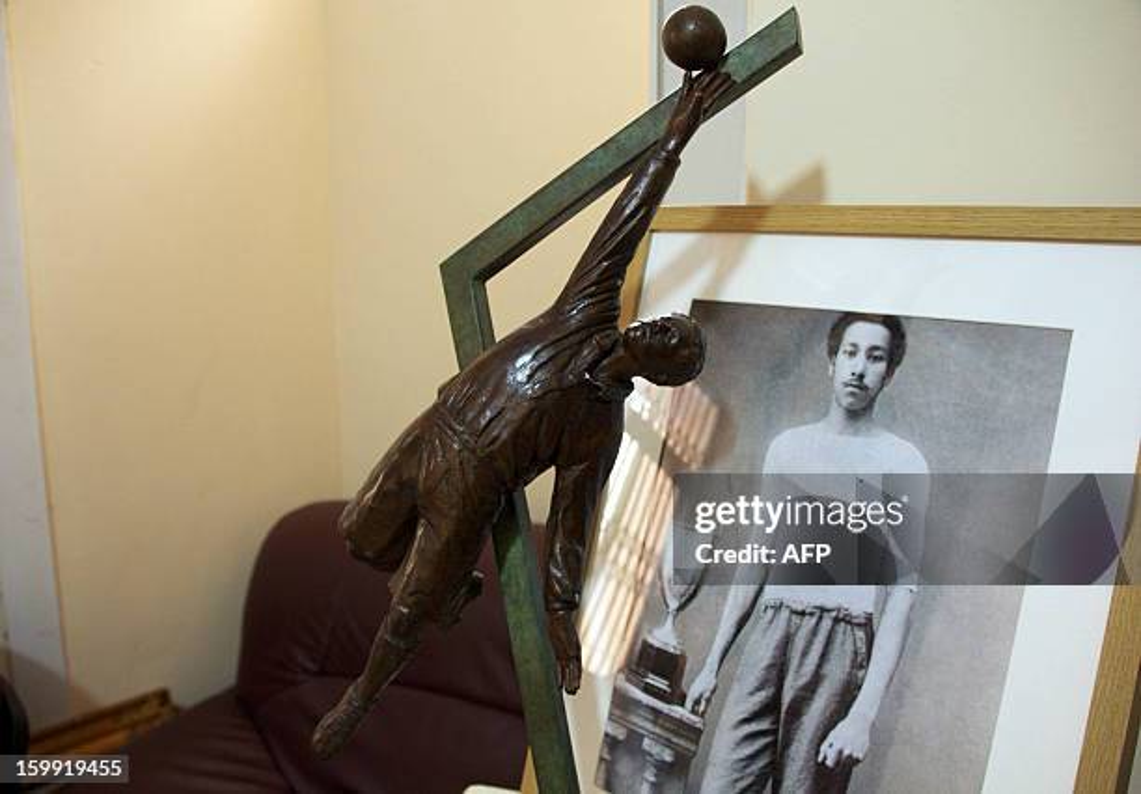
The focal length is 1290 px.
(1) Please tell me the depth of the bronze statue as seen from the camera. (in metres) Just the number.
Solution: 0.78
